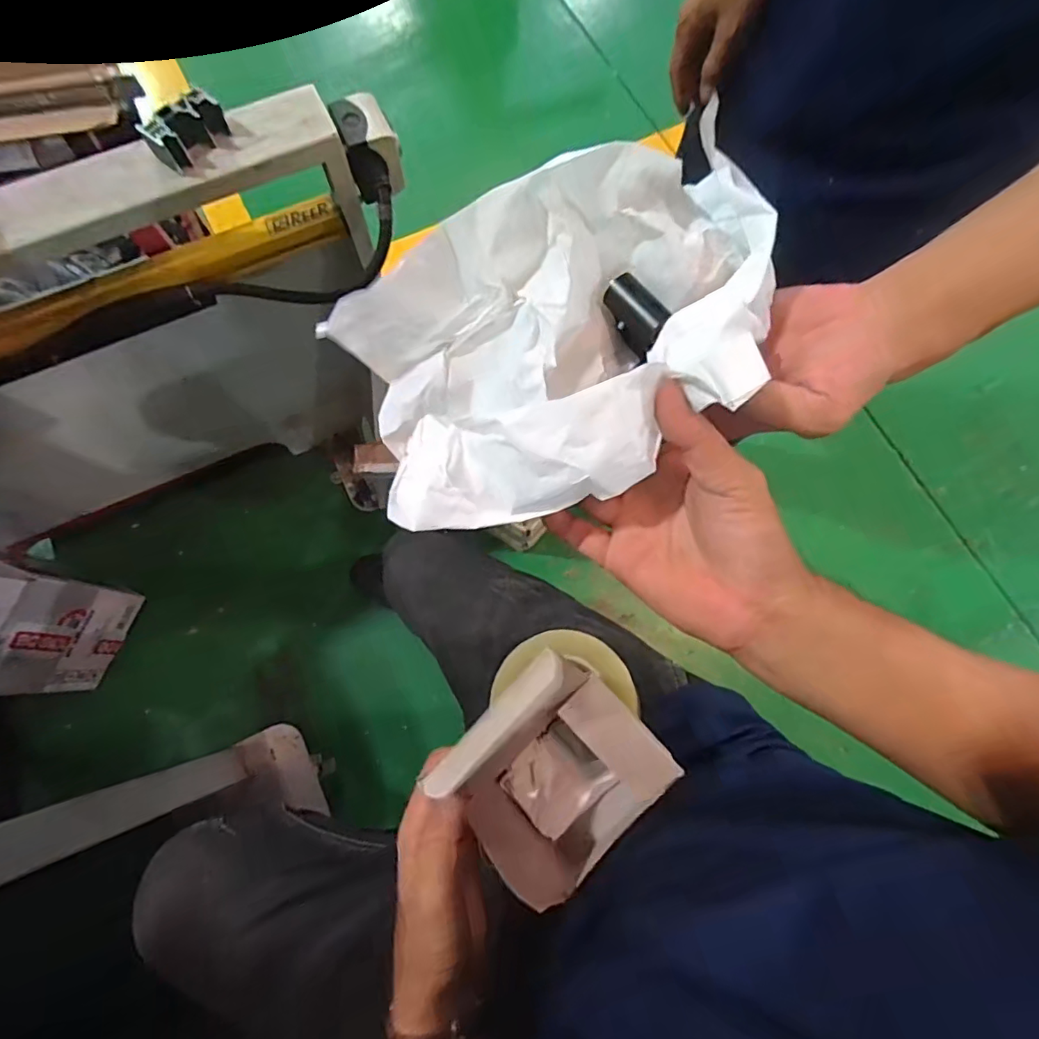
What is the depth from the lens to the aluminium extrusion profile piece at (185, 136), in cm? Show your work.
Opposite edges: (154, 154), (222, 107)
True span across the line of sight ≈ 8.5 cm
Span in the image = √((222 - 154)² + (154 - 107)²) = 83 px
Focal length ≈ 540 px
Distance from the camera = focal length · true span / span in the image = 540 · 8.5 / 83 = 55.3 cm
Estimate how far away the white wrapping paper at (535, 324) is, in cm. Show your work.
Opposite edges: (317, 336), (744, 173)
True span across the line of sight ≈ 23.6 cm
Span in the image = √((744 - 317)² + (336 - 173)²) = 457 px
Distance from the camera = focal length · true span / span in the image = 540 · 23.6 / 457 = 27.9 cm
